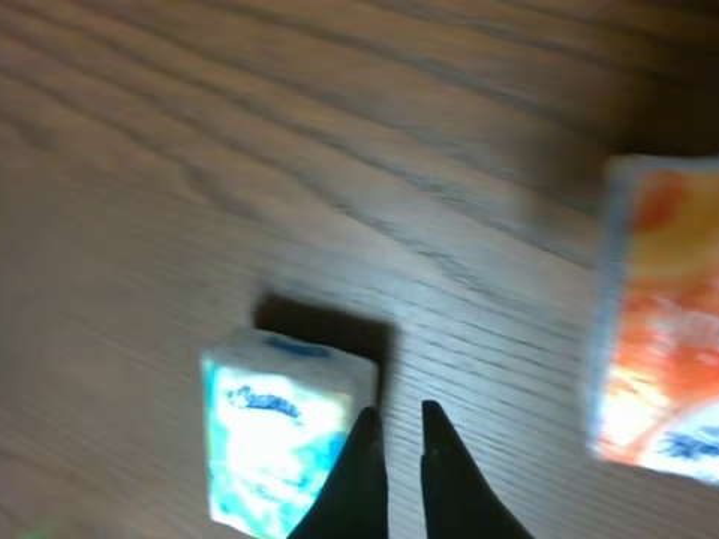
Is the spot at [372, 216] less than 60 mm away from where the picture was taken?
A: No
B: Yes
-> A
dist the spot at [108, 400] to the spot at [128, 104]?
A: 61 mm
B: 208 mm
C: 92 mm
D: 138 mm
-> D
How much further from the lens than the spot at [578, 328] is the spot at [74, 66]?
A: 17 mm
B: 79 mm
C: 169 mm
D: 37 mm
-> D
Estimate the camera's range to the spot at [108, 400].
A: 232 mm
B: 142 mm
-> A
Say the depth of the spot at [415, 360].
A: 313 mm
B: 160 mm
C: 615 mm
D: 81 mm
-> B
